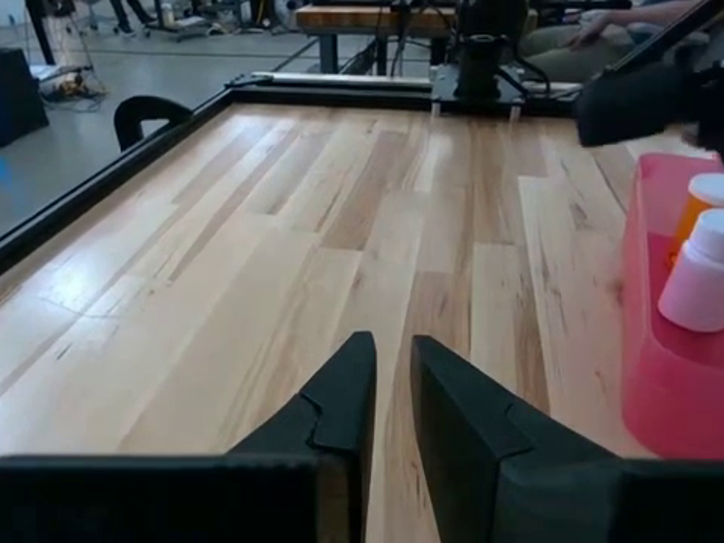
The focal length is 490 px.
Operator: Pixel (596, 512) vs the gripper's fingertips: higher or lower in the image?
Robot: In the image, pixel (596, 512) appears lower than the gripper's fingertips.
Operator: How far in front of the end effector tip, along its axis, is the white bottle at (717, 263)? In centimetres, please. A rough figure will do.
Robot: Estimated 18cm.
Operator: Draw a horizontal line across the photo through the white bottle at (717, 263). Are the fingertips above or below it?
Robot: The fingertips appear below the white bottle at (717, 263) in the photo.
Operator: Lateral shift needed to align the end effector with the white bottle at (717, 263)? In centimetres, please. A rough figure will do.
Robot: From here, 20cm right.
